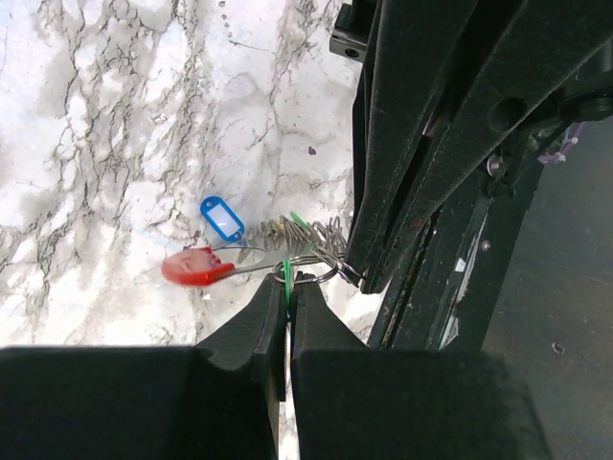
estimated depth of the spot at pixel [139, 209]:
13 in
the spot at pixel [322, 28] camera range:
15 in
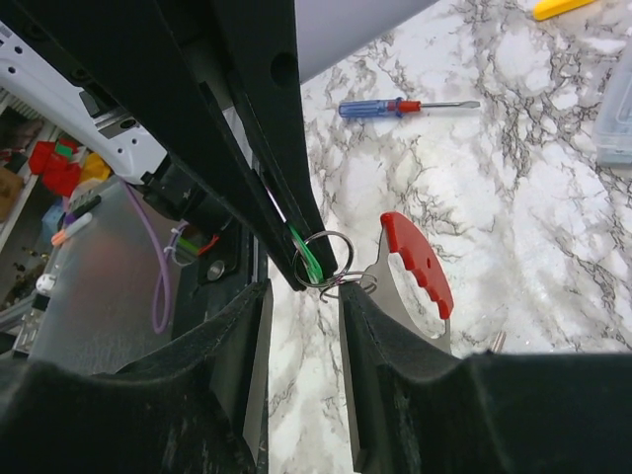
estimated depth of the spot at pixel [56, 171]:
88 in
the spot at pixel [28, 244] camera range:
86 in
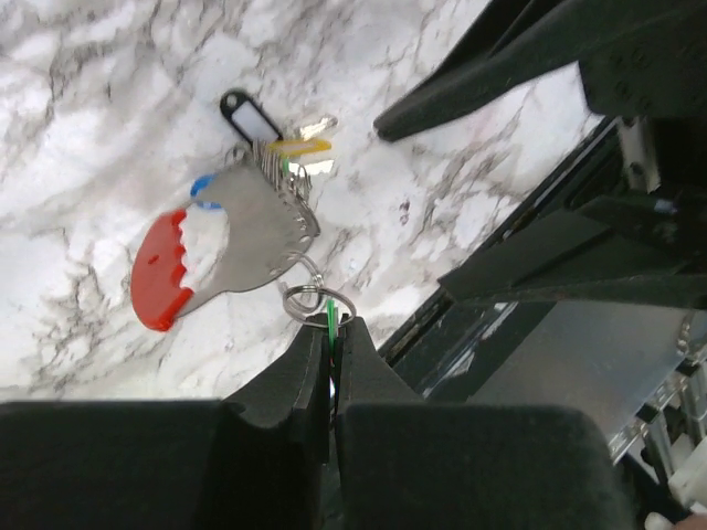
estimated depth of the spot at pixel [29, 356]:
11 in
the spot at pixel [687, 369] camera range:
29 in
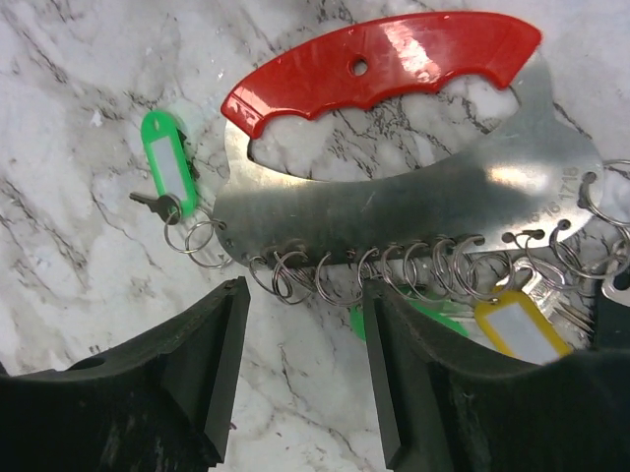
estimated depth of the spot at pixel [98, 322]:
9 in
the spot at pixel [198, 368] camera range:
4 in
